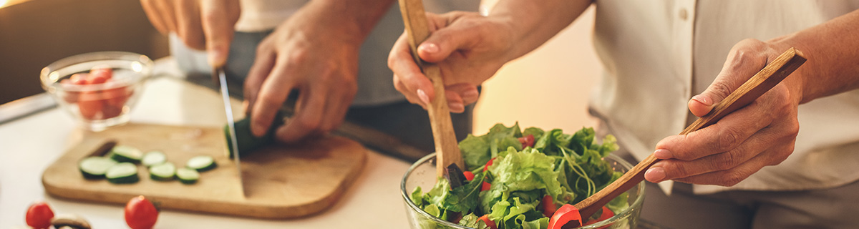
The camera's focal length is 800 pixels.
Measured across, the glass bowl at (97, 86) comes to 0.144 m.
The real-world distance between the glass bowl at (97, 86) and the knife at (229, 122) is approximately 0.270 m.
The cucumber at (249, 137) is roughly 0.039 m across.
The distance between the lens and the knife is 0.917 m.
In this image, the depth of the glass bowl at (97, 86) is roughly 1.072 m.
